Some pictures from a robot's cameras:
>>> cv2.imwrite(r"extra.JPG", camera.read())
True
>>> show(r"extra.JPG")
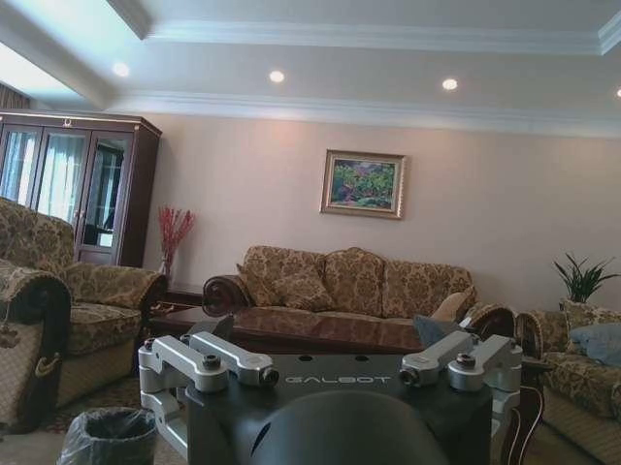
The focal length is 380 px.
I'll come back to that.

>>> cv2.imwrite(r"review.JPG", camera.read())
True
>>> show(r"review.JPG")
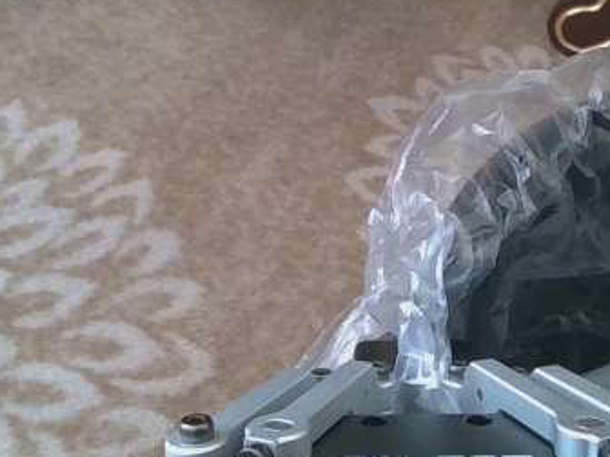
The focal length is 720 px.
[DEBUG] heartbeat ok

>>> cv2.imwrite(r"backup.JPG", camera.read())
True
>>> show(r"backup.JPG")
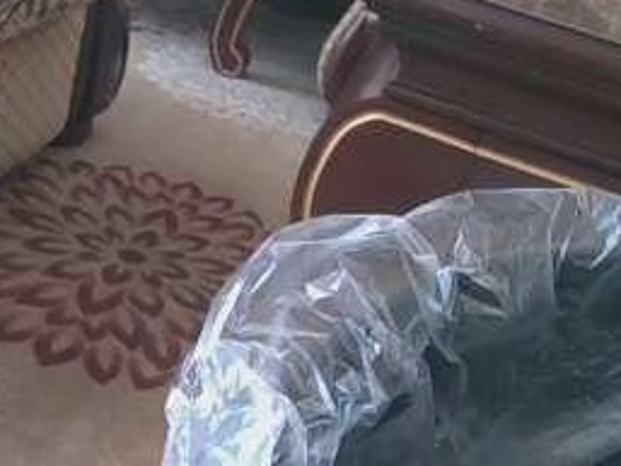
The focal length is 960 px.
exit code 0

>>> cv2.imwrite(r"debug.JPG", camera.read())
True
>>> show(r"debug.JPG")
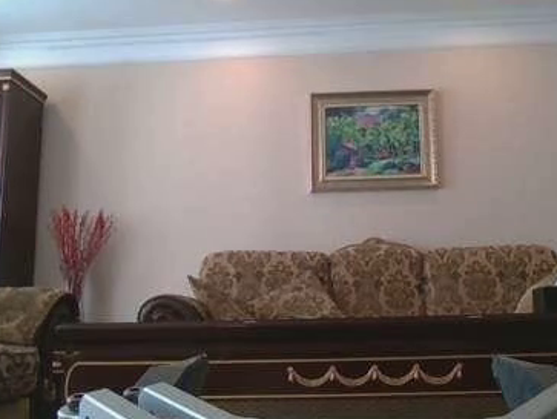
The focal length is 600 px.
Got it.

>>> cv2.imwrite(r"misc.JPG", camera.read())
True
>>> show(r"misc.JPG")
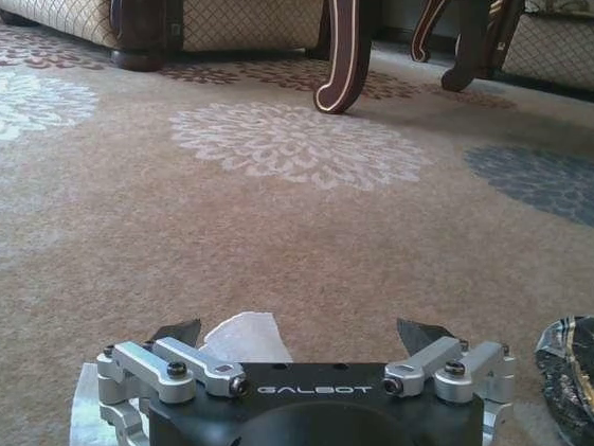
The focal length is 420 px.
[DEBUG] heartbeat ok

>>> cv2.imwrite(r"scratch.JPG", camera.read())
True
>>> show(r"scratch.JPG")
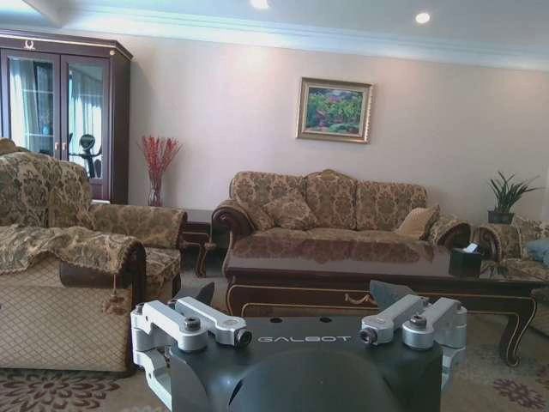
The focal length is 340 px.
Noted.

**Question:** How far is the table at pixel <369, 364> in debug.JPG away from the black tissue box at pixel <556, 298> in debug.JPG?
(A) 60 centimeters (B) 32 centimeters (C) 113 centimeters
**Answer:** (A)

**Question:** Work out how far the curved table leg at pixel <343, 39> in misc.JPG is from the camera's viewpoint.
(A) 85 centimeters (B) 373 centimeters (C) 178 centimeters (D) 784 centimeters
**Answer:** (A)

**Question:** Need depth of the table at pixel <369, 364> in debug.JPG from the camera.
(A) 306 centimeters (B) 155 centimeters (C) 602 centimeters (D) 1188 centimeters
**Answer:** (B)

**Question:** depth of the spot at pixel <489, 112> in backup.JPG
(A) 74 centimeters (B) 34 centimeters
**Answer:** (A)

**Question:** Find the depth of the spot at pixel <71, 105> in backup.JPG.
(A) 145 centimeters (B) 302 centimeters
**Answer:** (A)

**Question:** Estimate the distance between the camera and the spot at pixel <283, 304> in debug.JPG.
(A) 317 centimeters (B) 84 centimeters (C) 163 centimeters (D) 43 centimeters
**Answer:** (A)

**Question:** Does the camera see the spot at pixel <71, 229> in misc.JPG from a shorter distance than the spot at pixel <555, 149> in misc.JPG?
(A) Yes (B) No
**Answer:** (A)

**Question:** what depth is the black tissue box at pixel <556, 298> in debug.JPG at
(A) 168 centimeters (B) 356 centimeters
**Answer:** (A)

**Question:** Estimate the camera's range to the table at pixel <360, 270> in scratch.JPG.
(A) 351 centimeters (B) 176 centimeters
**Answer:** (B)

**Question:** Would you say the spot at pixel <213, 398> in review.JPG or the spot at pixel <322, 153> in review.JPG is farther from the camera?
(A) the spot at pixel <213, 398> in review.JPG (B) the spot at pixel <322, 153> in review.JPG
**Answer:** (B)

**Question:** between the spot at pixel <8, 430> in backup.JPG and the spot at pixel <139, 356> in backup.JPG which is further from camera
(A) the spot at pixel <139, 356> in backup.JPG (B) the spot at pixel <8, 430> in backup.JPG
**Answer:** (A)

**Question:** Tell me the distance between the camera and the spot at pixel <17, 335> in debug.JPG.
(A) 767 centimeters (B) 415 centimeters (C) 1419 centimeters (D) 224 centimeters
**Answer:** (D)

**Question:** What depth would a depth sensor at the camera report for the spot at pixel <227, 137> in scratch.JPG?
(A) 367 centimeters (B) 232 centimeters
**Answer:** (A)

